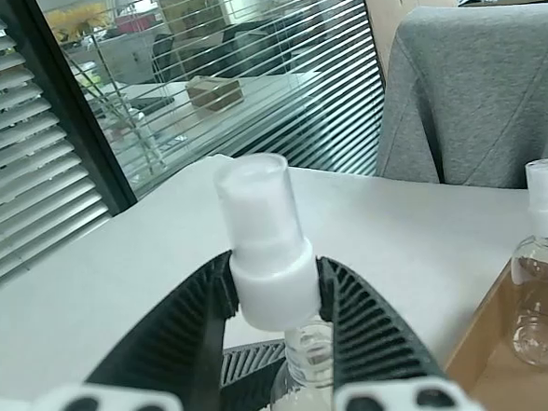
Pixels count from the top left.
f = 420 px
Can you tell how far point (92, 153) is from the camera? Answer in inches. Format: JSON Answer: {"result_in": 28.6}
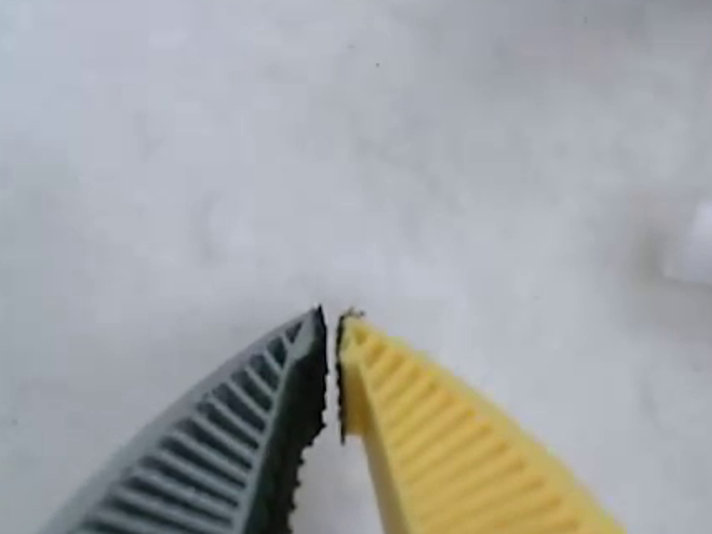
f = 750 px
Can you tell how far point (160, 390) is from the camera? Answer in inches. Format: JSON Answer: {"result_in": 7.6}
